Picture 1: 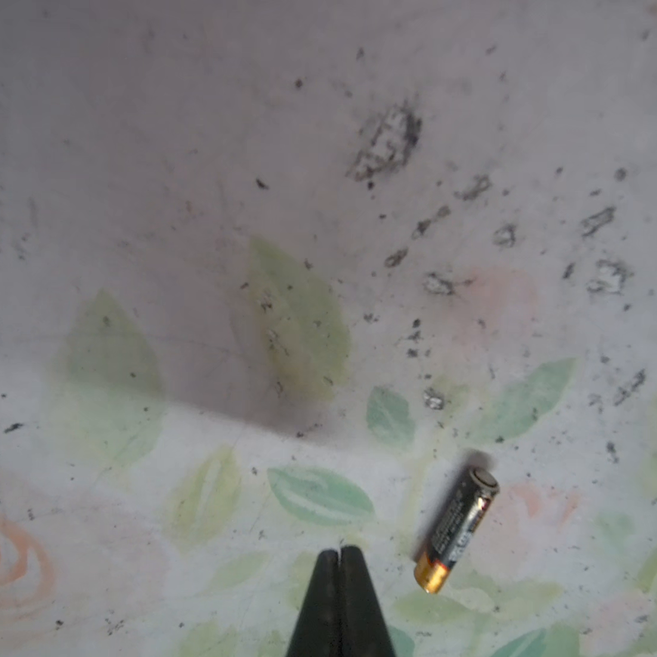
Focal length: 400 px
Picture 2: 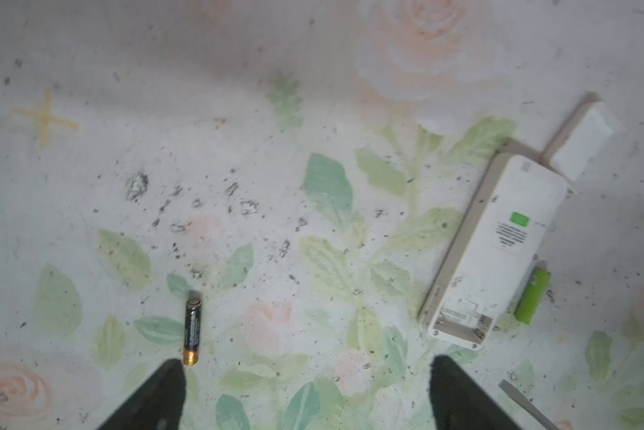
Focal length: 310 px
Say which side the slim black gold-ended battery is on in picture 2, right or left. left
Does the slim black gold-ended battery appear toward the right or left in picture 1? right
